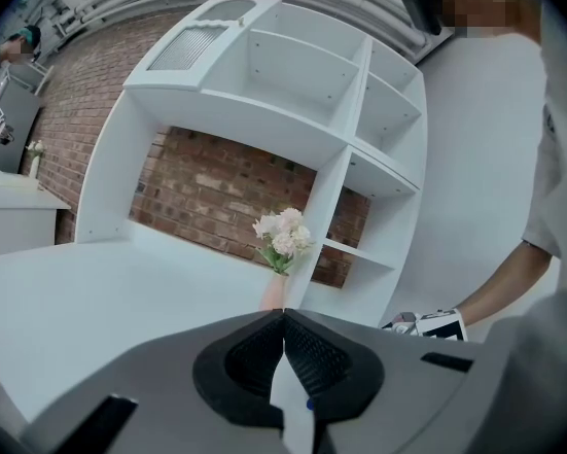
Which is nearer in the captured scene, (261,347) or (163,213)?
(261,347)

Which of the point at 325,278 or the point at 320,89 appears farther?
the point at 325,278

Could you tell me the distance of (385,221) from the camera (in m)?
0.51

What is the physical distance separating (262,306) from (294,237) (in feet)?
0.76

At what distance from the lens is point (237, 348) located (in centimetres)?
5.9

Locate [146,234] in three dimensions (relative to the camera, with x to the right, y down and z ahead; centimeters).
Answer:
(-53.1, 2.5, 48.8)

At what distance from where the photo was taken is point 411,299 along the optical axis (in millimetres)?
589

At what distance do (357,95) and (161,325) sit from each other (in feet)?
3.68

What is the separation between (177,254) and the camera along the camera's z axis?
51.2 centimetres

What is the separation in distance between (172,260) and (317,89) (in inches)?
35.05

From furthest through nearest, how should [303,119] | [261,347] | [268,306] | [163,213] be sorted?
[163,213], [268,306], [303,119], [261,347]

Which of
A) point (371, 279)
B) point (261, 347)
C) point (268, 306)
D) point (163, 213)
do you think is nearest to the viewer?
point (261, 347)

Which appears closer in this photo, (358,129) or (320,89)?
(320,89)

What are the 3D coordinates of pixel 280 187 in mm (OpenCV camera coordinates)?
(-13, -167, 651)

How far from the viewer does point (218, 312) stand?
542 millimetres

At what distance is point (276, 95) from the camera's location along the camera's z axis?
1.811 ft

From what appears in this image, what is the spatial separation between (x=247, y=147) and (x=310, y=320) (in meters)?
0.69

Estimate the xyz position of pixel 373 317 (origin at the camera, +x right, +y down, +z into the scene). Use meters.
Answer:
(0.287, 0.289, 0.414)

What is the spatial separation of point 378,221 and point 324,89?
573 millimetres

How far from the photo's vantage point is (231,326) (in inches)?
3.11

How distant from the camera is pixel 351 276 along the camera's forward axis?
0.59 m

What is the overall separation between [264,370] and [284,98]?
0.80 meters

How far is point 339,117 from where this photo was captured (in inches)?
17.36
